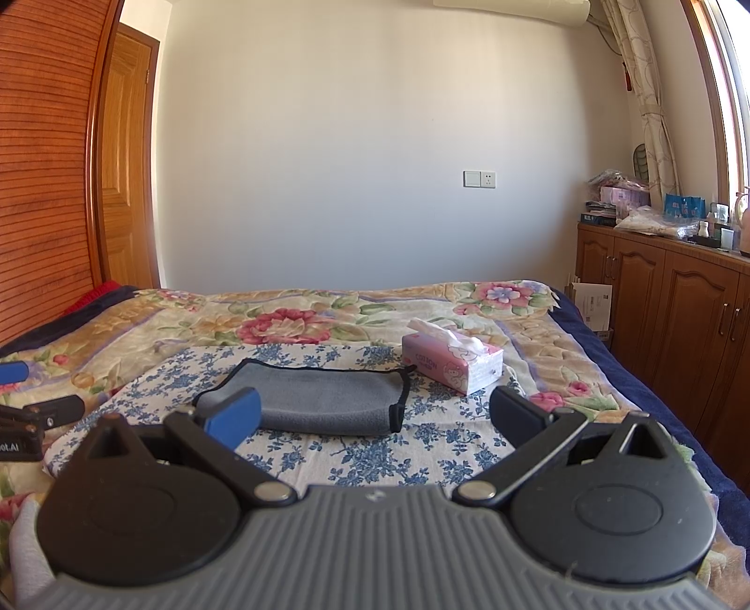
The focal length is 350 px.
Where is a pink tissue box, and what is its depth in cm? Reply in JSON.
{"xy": [459, 369], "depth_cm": 49.4}
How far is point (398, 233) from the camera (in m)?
1.767
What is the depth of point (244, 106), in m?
1.602
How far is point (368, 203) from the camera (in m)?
1.736
